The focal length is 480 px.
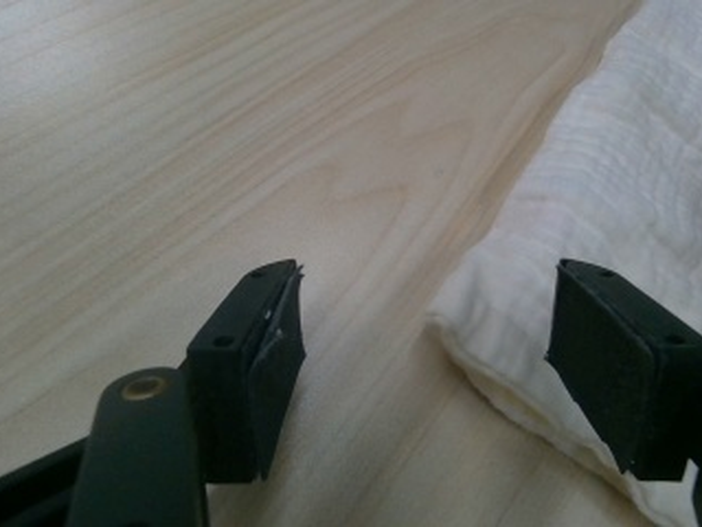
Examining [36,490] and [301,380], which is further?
[301,380]

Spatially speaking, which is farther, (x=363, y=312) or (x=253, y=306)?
(x=363, y=312)

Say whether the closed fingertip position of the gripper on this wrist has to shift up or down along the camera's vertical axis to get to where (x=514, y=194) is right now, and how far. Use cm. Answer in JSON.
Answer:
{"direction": "up", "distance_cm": 2.8}

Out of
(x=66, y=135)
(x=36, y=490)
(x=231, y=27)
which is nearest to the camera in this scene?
(x=36, y=490)

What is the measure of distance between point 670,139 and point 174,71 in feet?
0.603

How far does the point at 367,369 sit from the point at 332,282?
25 mm

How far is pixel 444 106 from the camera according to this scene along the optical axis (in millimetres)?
168

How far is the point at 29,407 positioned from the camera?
0.342 ft

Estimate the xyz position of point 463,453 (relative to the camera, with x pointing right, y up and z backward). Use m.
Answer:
(0.027, -0.046, -0.113)

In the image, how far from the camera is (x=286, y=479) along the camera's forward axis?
0.345 feet

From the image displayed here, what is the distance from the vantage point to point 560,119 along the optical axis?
0.169 meters

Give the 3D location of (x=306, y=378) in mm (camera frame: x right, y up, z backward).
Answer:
(-11, -28, -116)

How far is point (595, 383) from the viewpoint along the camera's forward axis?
0.257ft

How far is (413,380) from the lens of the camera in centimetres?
12.0

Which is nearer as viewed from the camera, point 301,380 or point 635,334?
point 635,334

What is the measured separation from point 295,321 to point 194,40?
118 mm

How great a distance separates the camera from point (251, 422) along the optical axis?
0.226ft

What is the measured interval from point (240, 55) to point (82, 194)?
70 millimetres

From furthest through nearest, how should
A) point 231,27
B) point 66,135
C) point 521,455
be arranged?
1. point 231,27
2. point 66,135
3. point 521,455

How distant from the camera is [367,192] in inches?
5.69

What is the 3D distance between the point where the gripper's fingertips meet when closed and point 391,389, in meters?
0.027

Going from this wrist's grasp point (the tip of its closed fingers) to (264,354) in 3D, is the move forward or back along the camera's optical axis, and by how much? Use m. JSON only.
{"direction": "back", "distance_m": 0.037}

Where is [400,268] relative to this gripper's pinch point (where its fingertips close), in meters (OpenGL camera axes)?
(-0.003, 0.005, -0.023)

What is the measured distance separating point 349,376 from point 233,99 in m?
0.095

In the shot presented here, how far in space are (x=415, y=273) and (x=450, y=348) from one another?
26 millimetres

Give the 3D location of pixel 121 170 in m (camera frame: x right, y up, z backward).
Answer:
(-0.063, 0.026, -0.135)

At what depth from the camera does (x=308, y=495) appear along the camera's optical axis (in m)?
0.104
